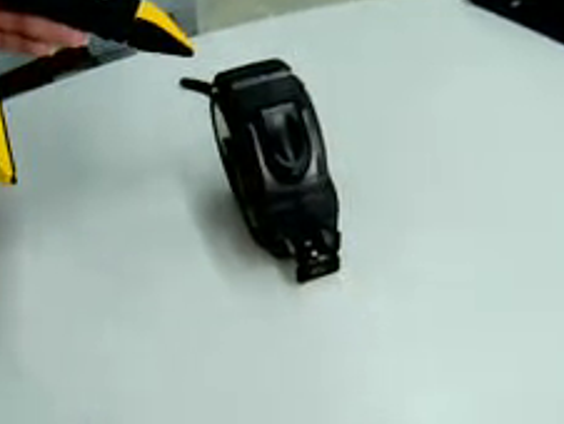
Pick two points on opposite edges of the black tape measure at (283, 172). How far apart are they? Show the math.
Actual size ≈ 11.3 cm
Edges: (235, 69), (330, 272)
Apparent size = √((330 − 235)² + (272 − 69)²) = 224 px
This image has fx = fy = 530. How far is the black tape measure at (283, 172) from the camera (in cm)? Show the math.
Distance = focal length × actual size / apparent size = 530 × 11.3 / 224 = 26.7 cm
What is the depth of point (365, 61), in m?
0.472
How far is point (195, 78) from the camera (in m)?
0.478
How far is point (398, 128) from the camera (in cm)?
36.9
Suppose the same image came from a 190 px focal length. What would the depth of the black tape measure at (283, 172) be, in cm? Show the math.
Distance = focal length × actual size / apparent size = 190 × 11.3 / 224 = 9.6 cm
